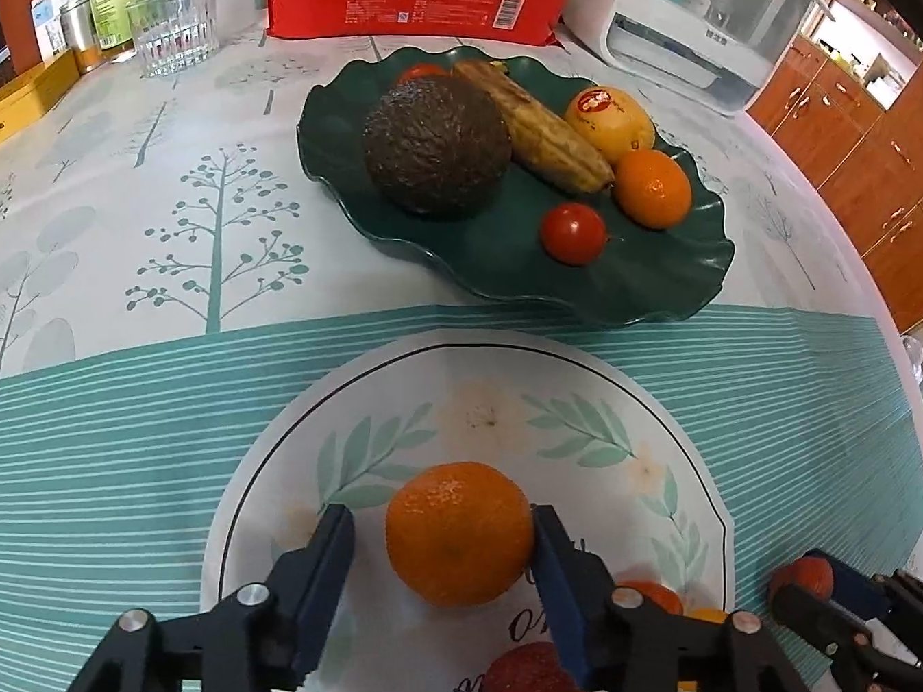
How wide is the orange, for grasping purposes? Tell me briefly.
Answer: I'd put it at 3.8cm.
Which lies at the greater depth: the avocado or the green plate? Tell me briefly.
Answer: The green plate is the more distant one.
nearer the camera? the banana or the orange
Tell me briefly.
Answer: That would be the orange.
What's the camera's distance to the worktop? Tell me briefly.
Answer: About 12.6cm from the camera.
